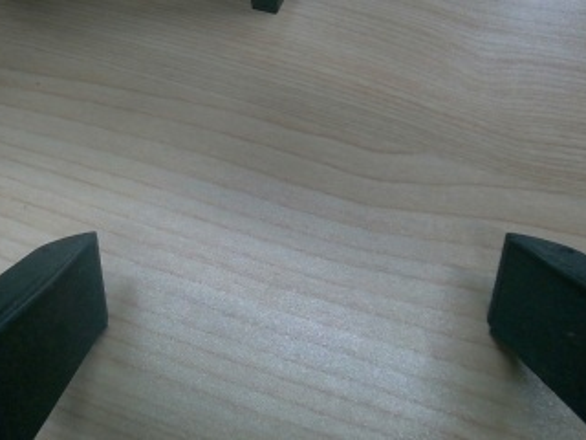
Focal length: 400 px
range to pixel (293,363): 9.1 cm
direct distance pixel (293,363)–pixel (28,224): 7.9 cm
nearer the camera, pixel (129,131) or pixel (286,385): pixel (286,385)
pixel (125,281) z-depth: 9.7 cm
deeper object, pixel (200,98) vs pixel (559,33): pixel (559,33)
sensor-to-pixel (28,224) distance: 10.2 cm
